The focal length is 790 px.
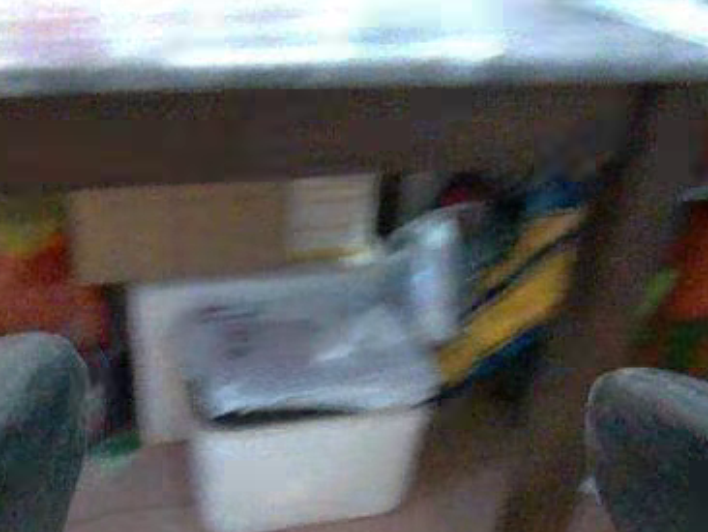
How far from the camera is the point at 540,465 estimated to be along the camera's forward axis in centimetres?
87.0

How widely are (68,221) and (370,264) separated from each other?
0.432m

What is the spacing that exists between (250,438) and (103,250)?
0.324 meters

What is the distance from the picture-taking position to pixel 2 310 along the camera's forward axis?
3.489 ft

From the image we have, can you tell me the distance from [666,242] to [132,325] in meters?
0.698

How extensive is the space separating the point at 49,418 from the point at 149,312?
3.368 feet

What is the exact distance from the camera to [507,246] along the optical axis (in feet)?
3.581

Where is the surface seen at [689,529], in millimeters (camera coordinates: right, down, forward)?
(34, 27, 81)

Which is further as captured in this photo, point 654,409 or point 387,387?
point 387,387

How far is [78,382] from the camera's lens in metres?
0.094

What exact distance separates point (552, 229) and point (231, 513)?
56.5 cm

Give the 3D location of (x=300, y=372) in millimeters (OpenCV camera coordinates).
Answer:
(-67, 132, 971)

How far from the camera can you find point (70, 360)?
0.303 ft

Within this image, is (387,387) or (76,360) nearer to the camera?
(76,360)

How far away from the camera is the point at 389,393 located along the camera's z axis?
983 mm

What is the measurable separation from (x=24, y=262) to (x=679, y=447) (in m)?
1.105

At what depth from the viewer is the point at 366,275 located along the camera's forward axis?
3.835 ft

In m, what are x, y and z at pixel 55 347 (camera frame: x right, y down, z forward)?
(-0.035, 0.010, 0.091)

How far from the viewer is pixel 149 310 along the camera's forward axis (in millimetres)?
1075

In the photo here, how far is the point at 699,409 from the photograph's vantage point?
8.5cm
